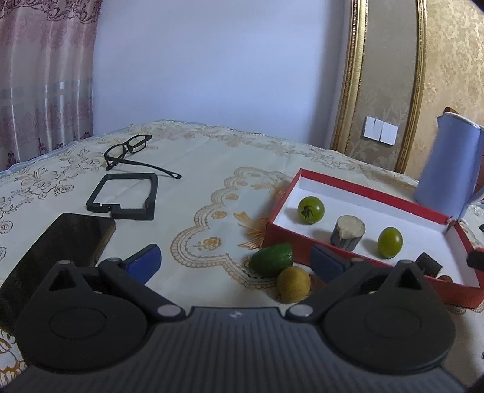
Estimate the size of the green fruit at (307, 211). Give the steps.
Actual size ≈ 3.4 cm
Edge pixels: (299, 217), (322, 202)
Size in the image = √((322 - 299)² + (217 - 202)²) = 27 px
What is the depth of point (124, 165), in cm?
37.0
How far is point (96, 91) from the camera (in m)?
0.959
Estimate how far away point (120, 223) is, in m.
0.231
